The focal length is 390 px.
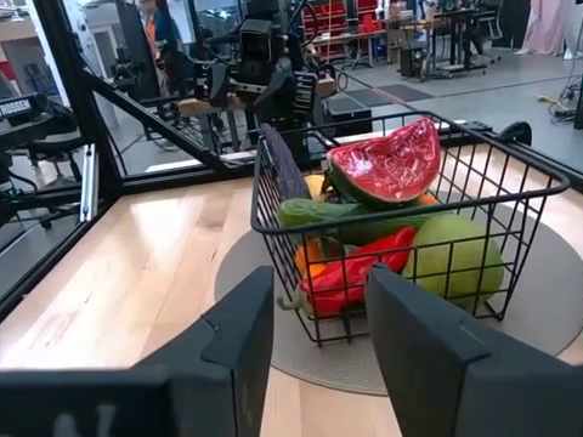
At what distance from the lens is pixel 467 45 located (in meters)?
5.27

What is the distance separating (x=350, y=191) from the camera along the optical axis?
351 mm

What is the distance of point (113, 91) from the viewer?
2.290ft

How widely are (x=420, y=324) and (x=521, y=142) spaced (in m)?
0.74

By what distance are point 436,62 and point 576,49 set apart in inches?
62.99

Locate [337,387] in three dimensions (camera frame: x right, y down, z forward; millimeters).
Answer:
(34, 126, 295)

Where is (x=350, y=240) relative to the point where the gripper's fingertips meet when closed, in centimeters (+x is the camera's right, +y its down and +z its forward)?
(4.6, 0.3, 27.0)

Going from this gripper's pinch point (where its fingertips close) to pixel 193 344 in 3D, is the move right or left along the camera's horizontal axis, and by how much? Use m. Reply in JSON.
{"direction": "left", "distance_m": 0.026}

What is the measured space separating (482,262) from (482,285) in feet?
0.08

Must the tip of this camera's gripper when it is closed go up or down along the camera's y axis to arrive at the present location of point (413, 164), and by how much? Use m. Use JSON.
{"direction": "up", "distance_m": 0.072}

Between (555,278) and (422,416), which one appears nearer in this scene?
(422,416)

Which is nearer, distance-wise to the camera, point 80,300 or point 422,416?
point 422,416

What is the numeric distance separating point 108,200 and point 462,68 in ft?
18.79

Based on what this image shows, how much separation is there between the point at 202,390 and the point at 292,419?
0.27 meters

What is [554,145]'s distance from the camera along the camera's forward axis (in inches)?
114.86

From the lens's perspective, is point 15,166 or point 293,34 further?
point 15,166

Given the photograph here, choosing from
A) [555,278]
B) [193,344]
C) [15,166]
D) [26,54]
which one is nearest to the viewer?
[193,344]

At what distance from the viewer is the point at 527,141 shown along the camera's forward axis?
27.68 inches

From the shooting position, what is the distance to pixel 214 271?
0.47 metres

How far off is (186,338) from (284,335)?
0.980 ft

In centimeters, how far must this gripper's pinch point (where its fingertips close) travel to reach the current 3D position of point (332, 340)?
24.5

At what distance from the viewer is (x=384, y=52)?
5470mm

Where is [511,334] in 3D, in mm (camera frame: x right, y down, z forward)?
(179, 94, 321)

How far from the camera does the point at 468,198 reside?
543mm

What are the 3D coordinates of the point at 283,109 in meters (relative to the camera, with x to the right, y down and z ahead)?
(-0.012, -0.165, 0.599)

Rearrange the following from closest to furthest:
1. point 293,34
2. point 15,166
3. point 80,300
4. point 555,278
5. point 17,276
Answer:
point 555,278 → point 80,300 → point 17,276 → point 293,34 → point 15,166

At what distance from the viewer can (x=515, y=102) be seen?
3983mm
